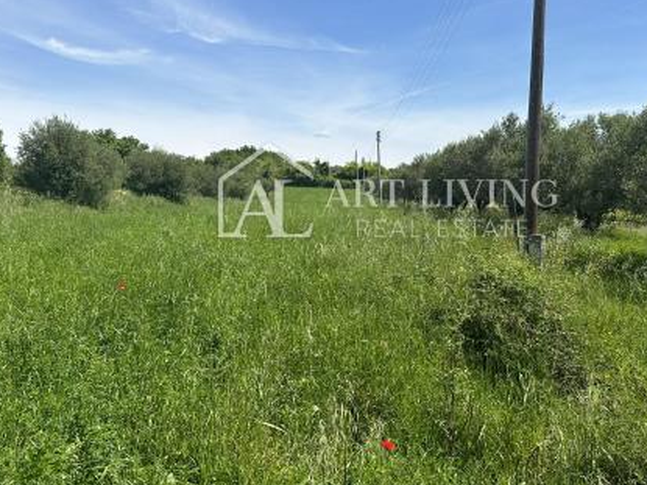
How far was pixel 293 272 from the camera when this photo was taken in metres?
7.16

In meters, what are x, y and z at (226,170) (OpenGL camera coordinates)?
(-6.52, 5.12, -32.27)

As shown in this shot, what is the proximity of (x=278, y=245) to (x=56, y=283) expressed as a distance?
4.26 m

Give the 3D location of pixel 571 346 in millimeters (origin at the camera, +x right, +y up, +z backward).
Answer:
(2496, -1046, -4367)

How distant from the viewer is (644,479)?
2.69 metres

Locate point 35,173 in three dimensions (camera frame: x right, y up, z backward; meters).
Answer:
(-10.16, 2.59, -17.67)

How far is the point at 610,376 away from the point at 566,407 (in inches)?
29.9

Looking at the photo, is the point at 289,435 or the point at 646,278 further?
the point at 646,278

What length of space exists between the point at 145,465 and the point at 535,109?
7084 mm

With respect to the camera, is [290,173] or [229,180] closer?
[229,180]

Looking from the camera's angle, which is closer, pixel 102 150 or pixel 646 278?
pixel 646 278

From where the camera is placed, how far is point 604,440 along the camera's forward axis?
2.96 metres

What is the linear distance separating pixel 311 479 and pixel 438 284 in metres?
3.53

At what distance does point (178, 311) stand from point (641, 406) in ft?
14.7

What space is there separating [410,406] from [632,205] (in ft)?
25.2

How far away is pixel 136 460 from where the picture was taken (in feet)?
9.67

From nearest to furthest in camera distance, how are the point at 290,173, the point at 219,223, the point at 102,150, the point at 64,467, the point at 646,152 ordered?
the point at 64,467 → the point at 646,152 → the point at 219,223 → the point at 102,150 → the point at 290,173

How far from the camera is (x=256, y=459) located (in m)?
3.00

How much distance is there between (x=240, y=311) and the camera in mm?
5365

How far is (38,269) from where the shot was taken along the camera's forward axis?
6.75m

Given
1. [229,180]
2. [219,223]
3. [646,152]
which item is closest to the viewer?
[646,152]

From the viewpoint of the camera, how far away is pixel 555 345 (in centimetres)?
439

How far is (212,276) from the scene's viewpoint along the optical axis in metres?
6.75
